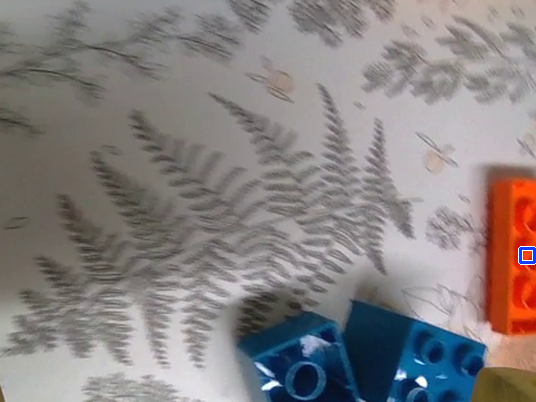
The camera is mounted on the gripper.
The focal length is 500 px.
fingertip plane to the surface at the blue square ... 11.3 centimeters
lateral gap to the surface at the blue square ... 12.5 centimeters right
